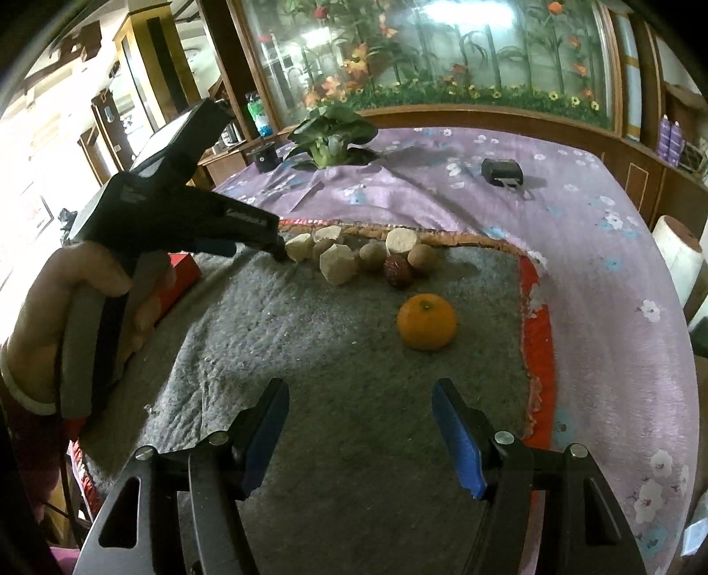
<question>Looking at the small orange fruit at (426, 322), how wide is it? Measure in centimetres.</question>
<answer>3.3 centimetres</answer>
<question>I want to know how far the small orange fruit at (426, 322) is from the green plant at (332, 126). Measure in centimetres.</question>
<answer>37.8 centimetres</answer>
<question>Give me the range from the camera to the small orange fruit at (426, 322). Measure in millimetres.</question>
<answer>142 millimetres</answer>
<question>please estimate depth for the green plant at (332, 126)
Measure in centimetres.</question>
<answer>35.7 centimetres</answer>
